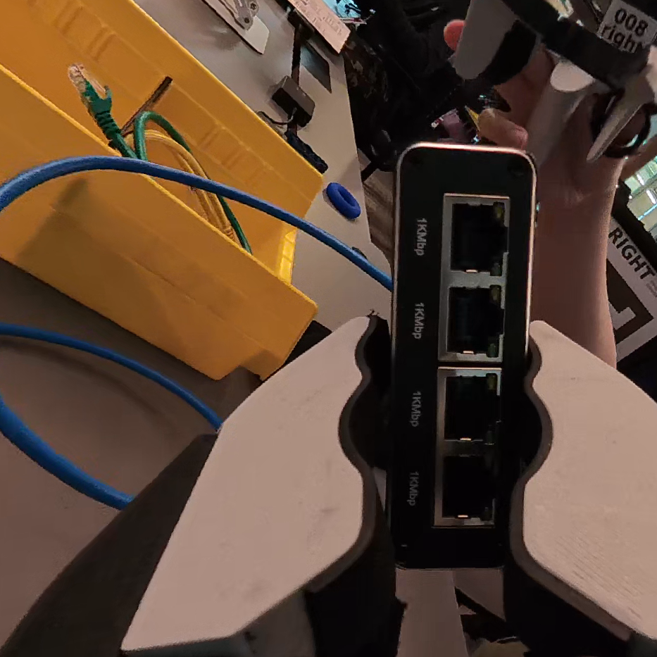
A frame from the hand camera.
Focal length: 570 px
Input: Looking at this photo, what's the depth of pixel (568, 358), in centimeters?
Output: Roughly 10.3 centimeters.
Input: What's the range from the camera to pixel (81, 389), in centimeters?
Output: 34.5 centimeters, roughly.
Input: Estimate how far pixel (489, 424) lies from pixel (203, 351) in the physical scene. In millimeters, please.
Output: They're about 312 millimeters apart.
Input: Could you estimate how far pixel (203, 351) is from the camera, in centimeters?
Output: 40.3 centimeters, roughly.
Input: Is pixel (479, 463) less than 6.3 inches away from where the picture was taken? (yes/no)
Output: Yes.
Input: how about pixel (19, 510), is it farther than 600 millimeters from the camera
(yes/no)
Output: No.
